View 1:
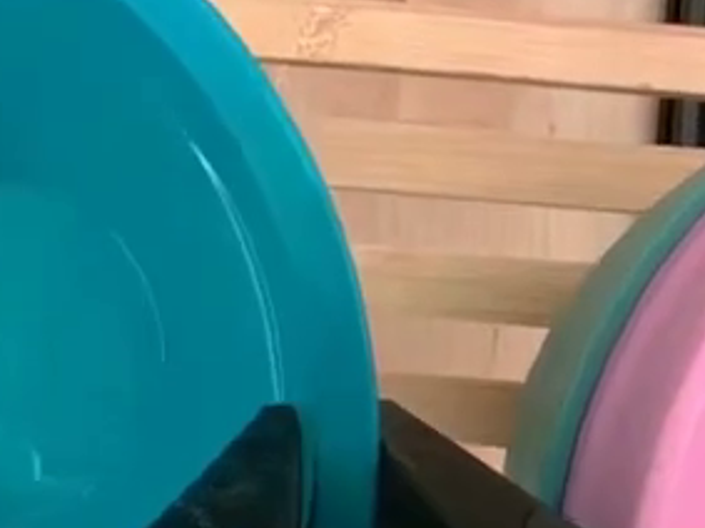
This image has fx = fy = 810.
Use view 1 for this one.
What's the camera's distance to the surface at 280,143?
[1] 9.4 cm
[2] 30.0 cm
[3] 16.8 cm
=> 1
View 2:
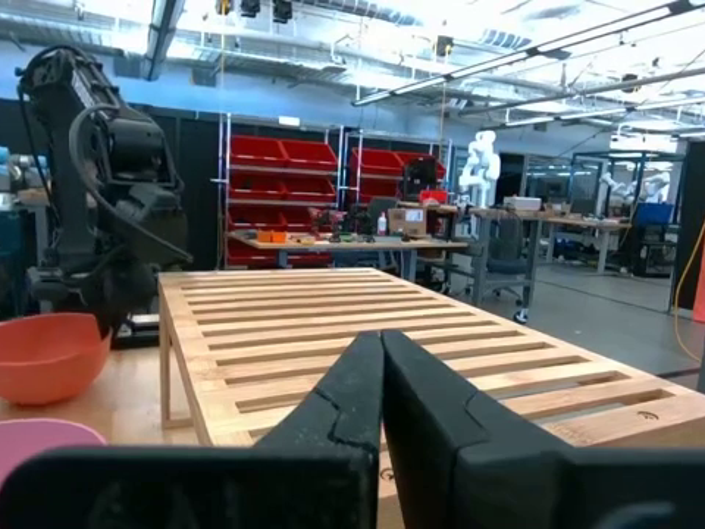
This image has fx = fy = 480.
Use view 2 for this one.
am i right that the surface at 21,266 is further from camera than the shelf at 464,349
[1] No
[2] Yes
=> 2
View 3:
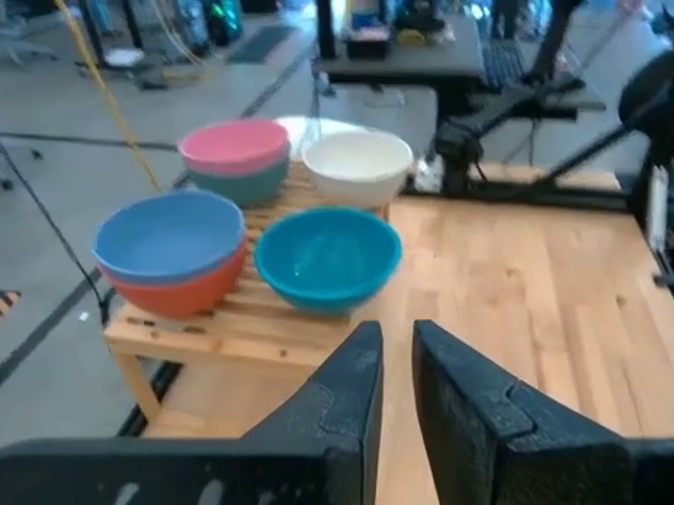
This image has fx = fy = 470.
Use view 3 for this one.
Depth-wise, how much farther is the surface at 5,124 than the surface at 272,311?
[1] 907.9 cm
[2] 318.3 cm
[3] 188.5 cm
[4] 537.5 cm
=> 2
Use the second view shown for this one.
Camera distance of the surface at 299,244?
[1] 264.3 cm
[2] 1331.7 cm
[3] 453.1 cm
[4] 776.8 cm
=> 1
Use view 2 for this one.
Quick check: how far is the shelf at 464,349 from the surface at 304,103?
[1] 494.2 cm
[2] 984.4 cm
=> 1
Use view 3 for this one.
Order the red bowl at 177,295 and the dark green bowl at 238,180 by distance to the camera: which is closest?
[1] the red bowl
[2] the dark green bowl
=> 1
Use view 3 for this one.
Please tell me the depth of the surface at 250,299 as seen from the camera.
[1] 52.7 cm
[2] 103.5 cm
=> 1
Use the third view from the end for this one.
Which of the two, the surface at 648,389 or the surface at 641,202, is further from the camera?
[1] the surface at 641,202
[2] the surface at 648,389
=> 1
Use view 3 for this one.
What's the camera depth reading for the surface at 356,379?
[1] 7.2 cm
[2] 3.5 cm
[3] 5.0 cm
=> 1
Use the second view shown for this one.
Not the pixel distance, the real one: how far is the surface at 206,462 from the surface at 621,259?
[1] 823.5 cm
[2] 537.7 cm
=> 2
